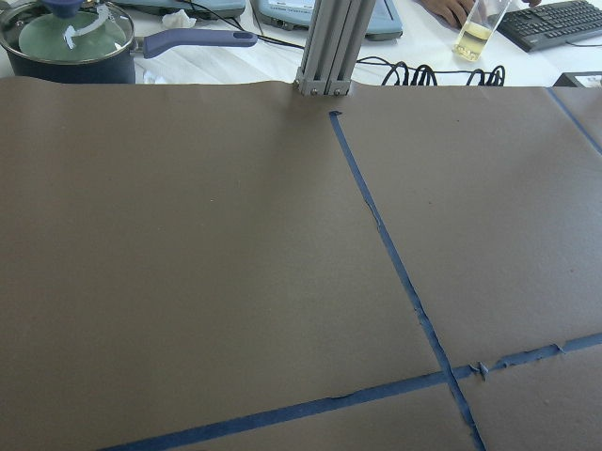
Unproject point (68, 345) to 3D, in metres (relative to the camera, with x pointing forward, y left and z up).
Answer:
(0.330, 0.176, -0.089)

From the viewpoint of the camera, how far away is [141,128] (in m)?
0.480

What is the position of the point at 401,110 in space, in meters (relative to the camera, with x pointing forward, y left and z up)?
(0.595, -0.135, 0.160)

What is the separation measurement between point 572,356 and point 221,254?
0.344m

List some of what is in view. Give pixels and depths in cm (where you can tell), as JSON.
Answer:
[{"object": "metal post", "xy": [325, 46], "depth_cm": 50.9}, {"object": "glass", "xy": [480, 27]}, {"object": "pot", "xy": [66, 37], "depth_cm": 51.2}]

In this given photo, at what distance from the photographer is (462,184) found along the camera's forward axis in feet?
1.733

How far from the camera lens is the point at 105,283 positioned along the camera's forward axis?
0.366 m

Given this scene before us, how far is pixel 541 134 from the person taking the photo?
62.6 cm

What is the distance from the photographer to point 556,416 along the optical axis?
37.2cm

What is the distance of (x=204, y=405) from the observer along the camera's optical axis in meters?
0.324

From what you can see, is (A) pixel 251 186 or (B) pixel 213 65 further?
(B) pixel 213 65

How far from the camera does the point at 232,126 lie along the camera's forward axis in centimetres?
51.0

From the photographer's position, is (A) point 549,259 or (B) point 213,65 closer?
(A) point 549,259

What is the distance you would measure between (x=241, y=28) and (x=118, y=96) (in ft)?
1.300

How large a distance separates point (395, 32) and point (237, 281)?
70.7cm

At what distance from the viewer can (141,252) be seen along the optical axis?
390mm

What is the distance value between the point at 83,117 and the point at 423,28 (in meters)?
0.770

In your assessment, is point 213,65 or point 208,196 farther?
point 213,65
